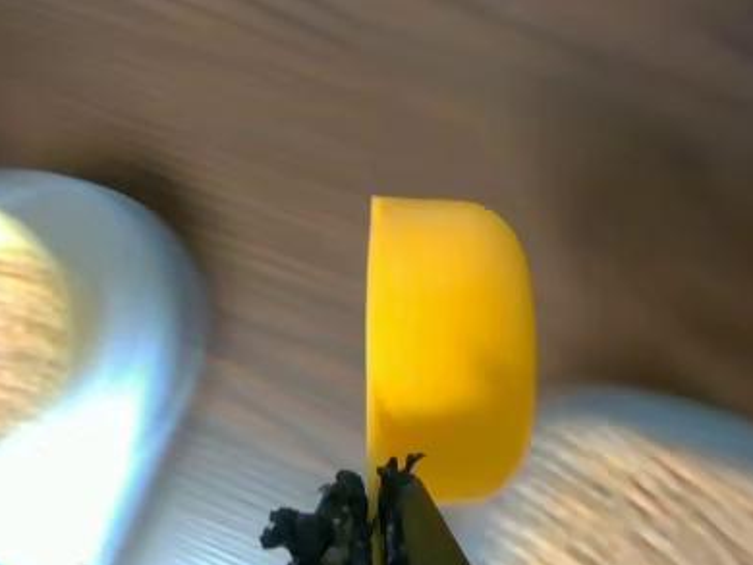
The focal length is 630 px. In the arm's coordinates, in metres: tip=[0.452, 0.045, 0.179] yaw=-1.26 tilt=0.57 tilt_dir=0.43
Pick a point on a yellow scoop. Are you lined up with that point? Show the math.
Yellow scoop: at (448, 303)
Where the gripper would land: (390, 443)
Error right in the image ~ 0.015 m
Error up in the image ~ 0.038 m
Image right, in the arm's axes = (cos(yaw), sin(yaw)) = (cos(-1.26), sin(-1.26)) = (0.306, -0.952)
Image up, in the arm's axes = (-sin(yaw), cos(yaw)) = (0.952, 0.306)
Move = error right * image right + error up * image up = 0.015 * (0.306, -0.952) + 0.038 * (0.952, 0.306) = (0.041, -0.003) m
Goal = tip + move = (0.452, 0.045) + (0.041, -0.003) = (0.493, 0.042) m
Distance to move = sqrt(0.041**2 + (-0.003)**2) = 0.041 m
Lined up (within 0.02 m)? 0.041 >= 0.02, so no
